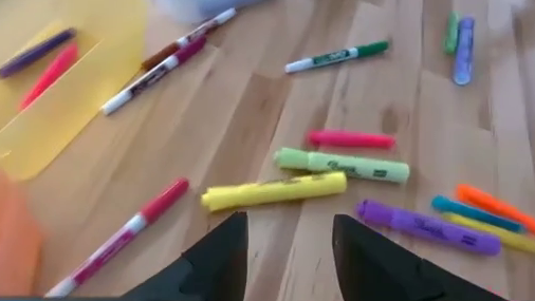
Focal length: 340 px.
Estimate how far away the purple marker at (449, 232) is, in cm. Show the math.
Physical size ≈ 12.2 cm
Endpoints: (357, 208), (501, 247)
Size in pixels = sqrt((501 - 357)^2 + (247 - 208)^2) = 149 px
Depth = focal length * physical size / size in pixels = 340 * 12.2 / 149 = 27.8 cm
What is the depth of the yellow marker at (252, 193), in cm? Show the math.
Physical size ≈ 12.1 cm
Endpoints: (201, 201), (345, 180)
Size in pixels = sqrt((345 - 201)^2 + (201 - 180)^2) = 146 px
Depth = focal length * physical size / size in pixels = 340 * 12.1 / 146 = 28.2 cm
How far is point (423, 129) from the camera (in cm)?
35.5
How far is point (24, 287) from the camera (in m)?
0.217
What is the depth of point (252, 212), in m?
0.281
